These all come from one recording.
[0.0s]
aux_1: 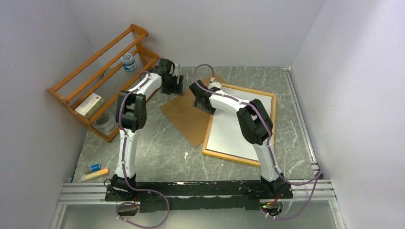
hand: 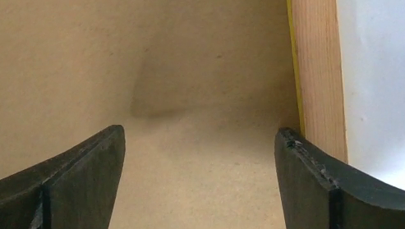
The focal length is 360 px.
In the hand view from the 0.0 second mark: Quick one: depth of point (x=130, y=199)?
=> 180 millimetres
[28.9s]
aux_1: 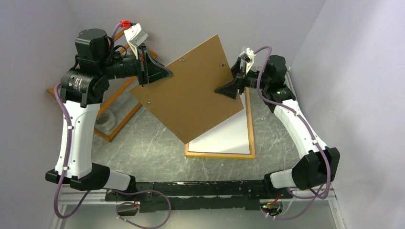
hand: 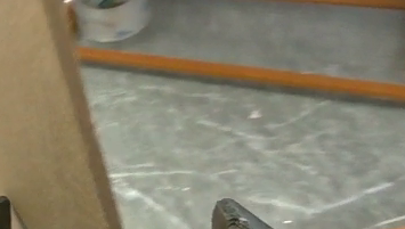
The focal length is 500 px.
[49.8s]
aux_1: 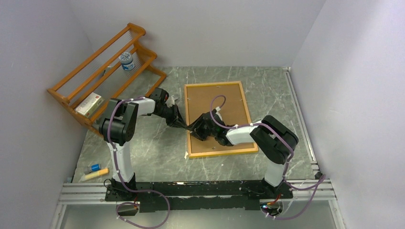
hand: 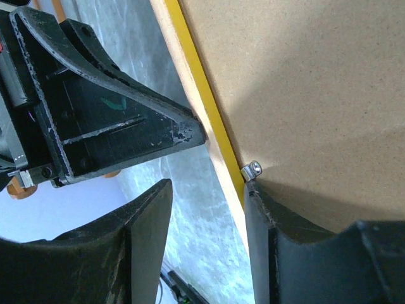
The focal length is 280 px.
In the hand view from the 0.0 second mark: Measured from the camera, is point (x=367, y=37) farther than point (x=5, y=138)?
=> nope
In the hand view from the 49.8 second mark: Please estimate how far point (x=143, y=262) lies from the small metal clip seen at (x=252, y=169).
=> 76 millimetres
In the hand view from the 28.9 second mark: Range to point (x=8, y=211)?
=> 141 millimetres
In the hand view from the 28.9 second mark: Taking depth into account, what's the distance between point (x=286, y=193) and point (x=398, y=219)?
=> 113 millimetres
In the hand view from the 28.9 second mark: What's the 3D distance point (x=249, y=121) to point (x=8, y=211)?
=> 502 millimetres
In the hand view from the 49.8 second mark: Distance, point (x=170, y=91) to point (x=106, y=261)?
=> 169 millimetres
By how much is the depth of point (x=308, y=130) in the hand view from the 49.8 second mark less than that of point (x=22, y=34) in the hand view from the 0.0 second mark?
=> 55 millimetres
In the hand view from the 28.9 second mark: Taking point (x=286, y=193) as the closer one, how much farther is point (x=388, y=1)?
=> 187 millimetres
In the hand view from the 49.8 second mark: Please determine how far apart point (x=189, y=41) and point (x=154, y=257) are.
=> 107 millimetres
